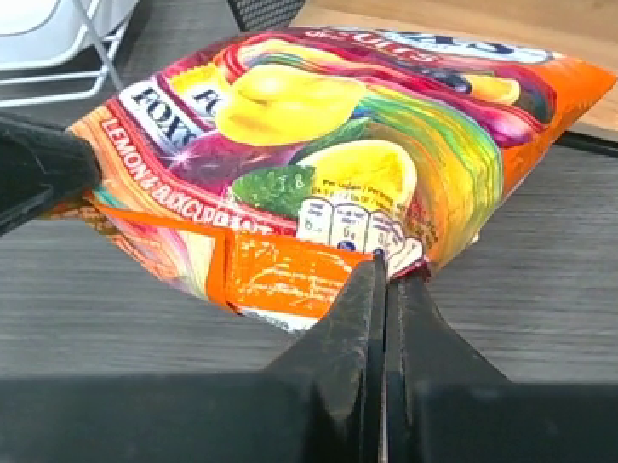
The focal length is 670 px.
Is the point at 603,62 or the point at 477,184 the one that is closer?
the point at 477,184

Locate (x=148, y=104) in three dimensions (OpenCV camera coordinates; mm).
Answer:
(-44, -35, 191)

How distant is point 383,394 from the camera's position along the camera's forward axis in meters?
0.082

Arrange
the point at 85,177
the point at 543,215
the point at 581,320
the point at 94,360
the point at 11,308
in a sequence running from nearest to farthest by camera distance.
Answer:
the point at 85,177
the point at 581,320
the point at 543,215
the point at 94,360
the point at 11,308

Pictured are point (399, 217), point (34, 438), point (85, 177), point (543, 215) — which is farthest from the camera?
point (543, 215)

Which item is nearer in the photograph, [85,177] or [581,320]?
[85,177]

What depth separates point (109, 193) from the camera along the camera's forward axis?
17.9cm

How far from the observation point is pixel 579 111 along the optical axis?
0.186 meters

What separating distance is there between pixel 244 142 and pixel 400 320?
7.8cm

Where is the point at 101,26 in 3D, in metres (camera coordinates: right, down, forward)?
(-0.112, -0.113, 0.379)

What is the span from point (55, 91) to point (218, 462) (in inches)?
16.27

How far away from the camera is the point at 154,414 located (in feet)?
0.116

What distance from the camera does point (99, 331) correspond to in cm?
31.0

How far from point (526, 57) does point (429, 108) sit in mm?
54

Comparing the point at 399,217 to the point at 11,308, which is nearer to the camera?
the point at 399,217

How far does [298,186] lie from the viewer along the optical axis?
0.152 metres

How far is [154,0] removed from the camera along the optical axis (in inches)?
17.11

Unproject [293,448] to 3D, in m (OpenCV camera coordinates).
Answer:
(-0.001, 0.012, 0.038)

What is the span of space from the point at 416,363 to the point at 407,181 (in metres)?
0.059

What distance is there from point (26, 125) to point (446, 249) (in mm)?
106

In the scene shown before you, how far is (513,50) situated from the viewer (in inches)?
7.74

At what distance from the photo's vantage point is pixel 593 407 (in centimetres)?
3.3

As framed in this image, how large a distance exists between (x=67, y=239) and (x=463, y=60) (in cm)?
23.4
